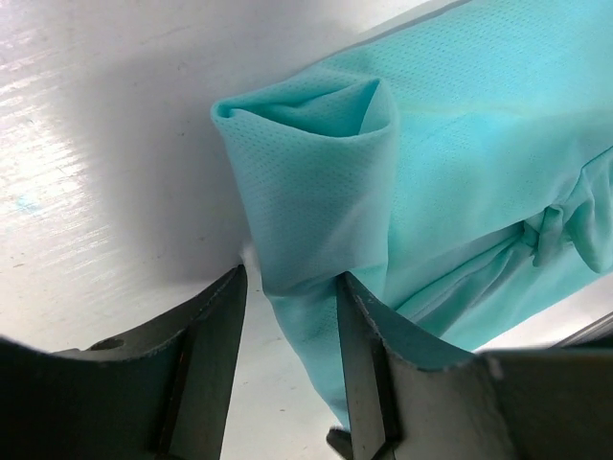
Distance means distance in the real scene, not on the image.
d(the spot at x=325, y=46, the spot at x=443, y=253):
11.3 cm
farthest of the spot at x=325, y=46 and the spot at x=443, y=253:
the spot at x=443, y=253
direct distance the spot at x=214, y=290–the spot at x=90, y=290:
4.8 cm
